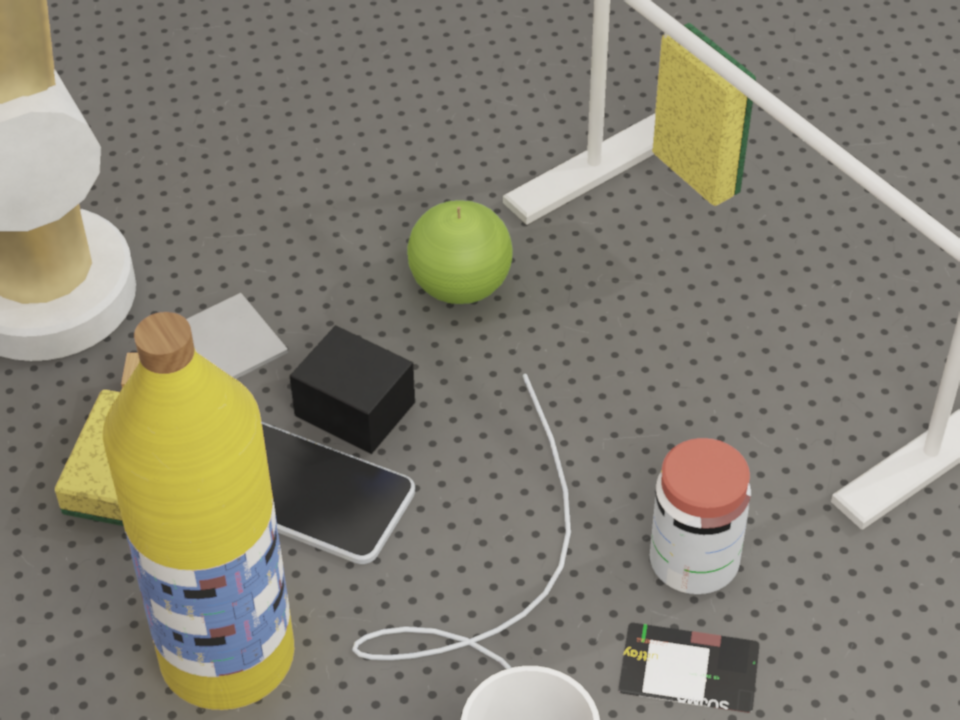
Query: How far off is the sponge at (x=701, y=121) from whoever took this picture? A rough figure will do.
Result: about 1.4 meters
Query: How far off is the bottle at (x=200, y=520) from whoever took this picture? A rough figure will do.
Result: about 1.1 meters
Query: How far off is the box at (x=353, y=389) from whoever took this picture? A rough figure will do.
Result: about 1.3 meters
Query: How far off is the spot at (x=756, y=403) from whoever took this picture? A rough figure will do.
Result: about 1.4 meters
Query: How far off is the spot at (x=68, y=493) from whoever took this picture? A rough figure will do.
Result: about 1.3 meters
Query: How far off is the spot at (x=156, y=210) from whoever took this picture? A rough figure will do.
Result: about 1.5 meters
